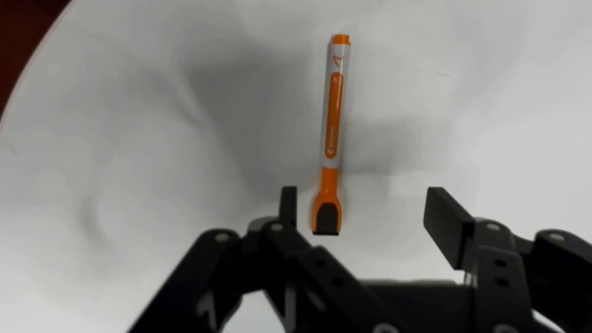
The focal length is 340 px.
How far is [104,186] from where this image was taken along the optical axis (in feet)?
0.68

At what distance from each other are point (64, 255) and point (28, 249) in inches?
0.85

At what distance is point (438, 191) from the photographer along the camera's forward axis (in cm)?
15.5

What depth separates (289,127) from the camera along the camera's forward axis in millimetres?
203

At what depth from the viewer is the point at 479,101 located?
0.673 feet

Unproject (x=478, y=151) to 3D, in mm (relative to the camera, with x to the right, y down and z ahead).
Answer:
(114, -10, 216)

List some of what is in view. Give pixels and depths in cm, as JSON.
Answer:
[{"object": "orange strip", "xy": [332, 132], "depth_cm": 19.6}, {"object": "marker", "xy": [333, 111], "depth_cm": 19.2}]

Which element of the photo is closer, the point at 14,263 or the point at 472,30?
the point at 472,30

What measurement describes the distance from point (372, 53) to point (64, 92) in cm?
17.3

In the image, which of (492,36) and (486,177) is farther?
(486,177)

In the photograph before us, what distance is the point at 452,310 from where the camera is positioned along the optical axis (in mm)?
86

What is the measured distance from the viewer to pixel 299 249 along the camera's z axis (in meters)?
0.10

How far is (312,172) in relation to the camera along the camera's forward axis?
8.39 inches

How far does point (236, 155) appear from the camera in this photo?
0.677 feet

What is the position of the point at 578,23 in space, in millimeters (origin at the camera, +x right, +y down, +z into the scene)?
(160, -82, 194)

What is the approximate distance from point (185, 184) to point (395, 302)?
157mm

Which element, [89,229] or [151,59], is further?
[89,229]

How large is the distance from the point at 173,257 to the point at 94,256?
1.98 inches
